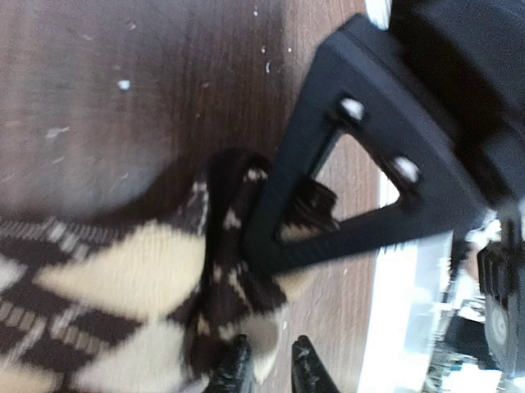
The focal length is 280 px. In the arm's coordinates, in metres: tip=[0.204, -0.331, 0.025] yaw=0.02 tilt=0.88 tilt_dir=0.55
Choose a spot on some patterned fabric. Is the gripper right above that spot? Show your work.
Patterned fabric: pixel (125, 309)
Spot straight below the gripper: (258, 341)
Offset right in the image ≈ -0.047 m
Offset up in the image ≈ 0.021 m
Image right, in the arm's axes = (cos(yaw), sin(yaw)) = (cos(0.02), sin(0.02)) = (1.000, 0.020)
Image up, in the arm's axes = (-sin(yaw), cos(yaw)) = (-0.020, 1.000)
Move = offset right × image right + offset up × image up = -0.047 × (1.000, 0.020) + 0.021 × (-0.020, 1.000) = (-0.047, 0.020) m
Goal = tip + move = (0.204, -0.331) + (-0.047, 0.020) = (0.157, -0.311) m
Distance to move = √((-0.047)² + 0.020²) = 0.051 m
Lined up (within 0.02 m)? 0.051 ≥ 0.02, so no
